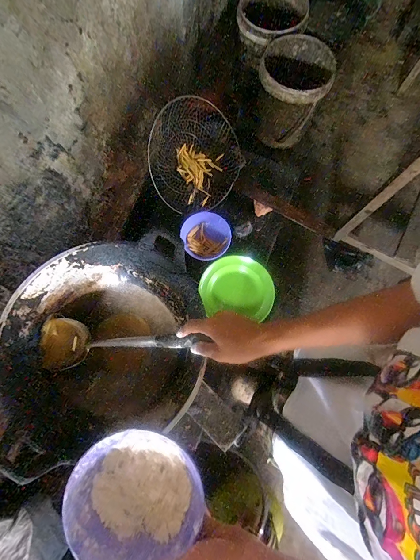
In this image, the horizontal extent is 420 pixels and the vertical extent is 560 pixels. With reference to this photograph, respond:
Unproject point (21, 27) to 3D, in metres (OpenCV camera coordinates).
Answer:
(-0.406, -0.542, 0.661)

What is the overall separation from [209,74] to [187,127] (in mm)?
1232

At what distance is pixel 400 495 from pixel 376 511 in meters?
0.040

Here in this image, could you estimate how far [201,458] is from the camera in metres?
1.161

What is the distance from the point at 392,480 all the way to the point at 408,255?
1843 mm

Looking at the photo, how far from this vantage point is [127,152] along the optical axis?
4.410ft

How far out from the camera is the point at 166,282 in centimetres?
72.3

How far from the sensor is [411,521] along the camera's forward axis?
22.1 cm

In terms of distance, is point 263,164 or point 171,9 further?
point 171,9

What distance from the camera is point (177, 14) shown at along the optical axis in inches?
56.12

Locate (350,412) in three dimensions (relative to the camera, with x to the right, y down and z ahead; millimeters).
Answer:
(178, 167, 390)

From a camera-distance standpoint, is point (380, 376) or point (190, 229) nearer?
point (380, 376)

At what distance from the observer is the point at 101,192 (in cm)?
123.7

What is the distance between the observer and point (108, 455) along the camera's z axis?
367 mm

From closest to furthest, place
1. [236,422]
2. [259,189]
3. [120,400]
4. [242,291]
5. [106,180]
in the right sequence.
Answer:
[120,400], [236,422], [242,291], [259,189], [106,180]

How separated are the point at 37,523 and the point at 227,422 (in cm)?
86.3

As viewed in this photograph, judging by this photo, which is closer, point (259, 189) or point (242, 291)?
point (242, 291)

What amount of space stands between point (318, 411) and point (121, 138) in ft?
4.024

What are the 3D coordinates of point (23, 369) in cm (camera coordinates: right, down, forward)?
(-40.3, 19.4, 66.5)

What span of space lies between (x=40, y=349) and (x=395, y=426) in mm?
693

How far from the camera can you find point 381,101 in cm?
211.1

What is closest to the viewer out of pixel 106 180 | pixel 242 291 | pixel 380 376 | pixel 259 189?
pixel 380 376

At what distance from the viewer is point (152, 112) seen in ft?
4.692
